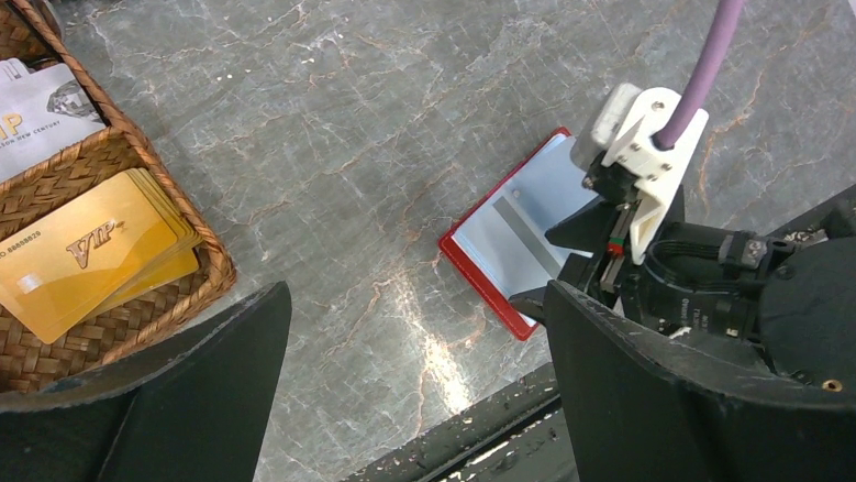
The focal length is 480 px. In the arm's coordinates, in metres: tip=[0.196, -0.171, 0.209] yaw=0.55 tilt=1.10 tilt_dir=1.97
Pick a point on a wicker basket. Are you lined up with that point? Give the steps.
Wicker basket: pixel (2, 360)
Where the gripper would land if lowered straight down: (340, 315)
Offset right in the picture ~ -0.196 m
Offset up in the picture ~ -0.027 m
Picture right, in the arm's axes = (cos(yaw), sin(yaw)) = (cos(0.55), sin(0.55)) = (0.853, 0.523)
Picture up, in the arm's axes = (-sin(yaw), cos(yaw)) = (-0.523, 0.853)
Move = offset right * picture right + offset up * picture up = -0.196 * (0.853, 0.523) + (-0.027) * (-0.523, 0.853) = (-0.153, -0.126) m
Goal = tip + move = (0.196, -0.171) + (-0.153, -0.126) = (0.043, -0.297) m
Length of the move = sqrt((-0.153)**2 + (-0.126)**2) = 0.198 m
Lined up (within 0.02 m)? 0.198 >= 0.02, so no
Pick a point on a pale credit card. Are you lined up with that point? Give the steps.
Pale credit card: pixel (25, 118)
Where the gripper would land if lowered straight down: (340, 315)
Offset right in the picture ~ -0.190 m
Offset up in the picture ~ 0.111 m
Picture right, in the arm's axes = (cos(yaw), sin(yaw)) = (cos(0.55), sin(0.55)) = (0.853, 0.523)
Picture up, in the arm's axes = (-sin(yaw), cos(yaw)) = (-0.523, 0.853)
Move = offset right * picture right + offset up * picture up = -0.190 * (0.853, 0.523) + 0.111 * (-0.523, 0.853) = (-0.220, -0.005) m
Goal = tip + move = (0.196, -0.171) + (-0.220, -0.005) = (-0.024, -0.176) m
Length of the move = sqrt((-0.220)**2 + (-0.005)**2) = 0.220 m
Lined up (within 0.02 m)? 0.220 >= 0.02, so no
